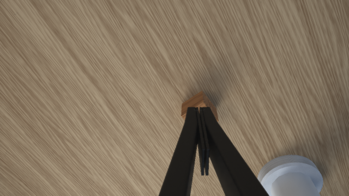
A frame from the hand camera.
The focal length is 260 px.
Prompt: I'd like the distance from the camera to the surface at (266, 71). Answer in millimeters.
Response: 327 millimeters

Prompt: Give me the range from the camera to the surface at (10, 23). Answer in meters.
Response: 0.317 meters

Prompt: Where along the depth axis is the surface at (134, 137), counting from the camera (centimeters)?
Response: 38.2 centimeters

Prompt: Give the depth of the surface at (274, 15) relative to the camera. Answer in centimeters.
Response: 29.7 centimeters

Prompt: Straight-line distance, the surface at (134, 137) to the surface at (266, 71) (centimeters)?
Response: 20.4 centimeters

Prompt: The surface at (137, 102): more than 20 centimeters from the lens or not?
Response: yes

